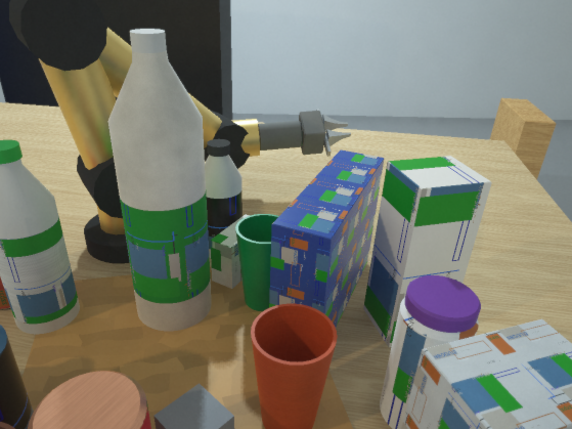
**Need to know the nearer one: the spot at [554, 315] or the bottle at [162, 187].**
The bottle at [162, 187].

**what is distance of the spot at [502, 386] to the camera
In cm, please.**
25.9 centimetres.

**Which would the camera see as farther away: the spot at [214, 426] or the spot at [396, 314]?**
The spot at [396, 314].

